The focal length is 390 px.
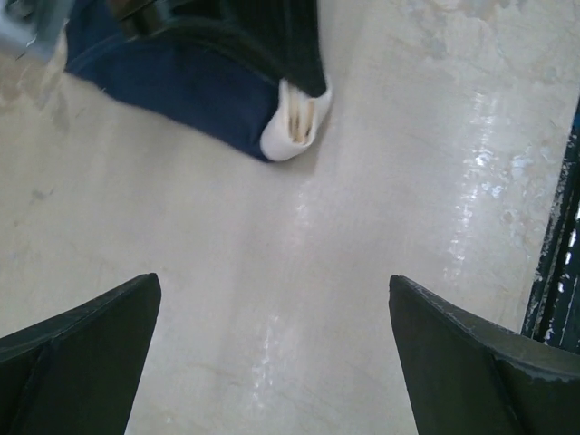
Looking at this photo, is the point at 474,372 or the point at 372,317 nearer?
the point at 474,372

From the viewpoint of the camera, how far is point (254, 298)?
0.283 metres

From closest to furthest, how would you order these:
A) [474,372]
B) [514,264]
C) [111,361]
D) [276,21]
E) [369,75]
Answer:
1. [474,372]
2. [111,361]
3. [276,21]
4. [514,264]
5. [369,75]

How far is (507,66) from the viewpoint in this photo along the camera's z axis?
28.1 centimetres

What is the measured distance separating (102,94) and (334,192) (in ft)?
0.648

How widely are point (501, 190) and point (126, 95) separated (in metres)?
0.287

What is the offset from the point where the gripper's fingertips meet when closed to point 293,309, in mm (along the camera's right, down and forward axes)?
(9, 41, 132)

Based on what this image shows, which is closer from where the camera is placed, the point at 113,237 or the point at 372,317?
the point at 372,317

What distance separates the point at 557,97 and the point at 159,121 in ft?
0.962

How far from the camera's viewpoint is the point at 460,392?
0.282ft

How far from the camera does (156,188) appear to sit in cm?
29.7

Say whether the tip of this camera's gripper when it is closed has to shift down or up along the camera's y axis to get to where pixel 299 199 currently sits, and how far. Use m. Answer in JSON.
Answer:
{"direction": "up", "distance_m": 0.038}

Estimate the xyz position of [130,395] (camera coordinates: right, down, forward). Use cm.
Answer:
(-5.0, 5.6, 12.1)

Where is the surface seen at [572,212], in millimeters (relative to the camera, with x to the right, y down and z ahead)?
(196, -3, 268)

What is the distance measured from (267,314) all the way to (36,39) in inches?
8.16

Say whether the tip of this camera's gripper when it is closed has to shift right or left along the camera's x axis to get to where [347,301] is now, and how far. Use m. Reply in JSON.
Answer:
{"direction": "right", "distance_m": 0.047}

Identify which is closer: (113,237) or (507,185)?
(507,185)

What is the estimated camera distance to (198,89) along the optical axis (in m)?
0.291

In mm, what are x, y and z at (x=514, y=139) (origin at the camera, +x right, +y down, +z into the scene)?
(160, -56, 277)

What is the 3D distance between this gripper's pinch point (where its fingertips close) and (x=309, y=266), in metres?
0.136

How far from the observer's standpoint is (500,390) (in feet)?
0.229

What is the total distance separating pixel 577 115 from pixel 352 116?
159 mm

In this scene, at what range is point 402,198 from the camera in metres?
0.280

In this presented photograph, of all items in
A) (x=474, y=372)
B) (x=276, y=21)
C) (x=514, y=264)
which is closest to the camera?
(x=474, y=372)

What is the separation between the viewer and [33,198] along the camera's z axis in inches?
12.01

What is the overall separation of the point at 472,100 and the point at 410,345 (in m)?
0.225

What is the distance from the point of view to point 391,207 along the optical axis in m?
0.281
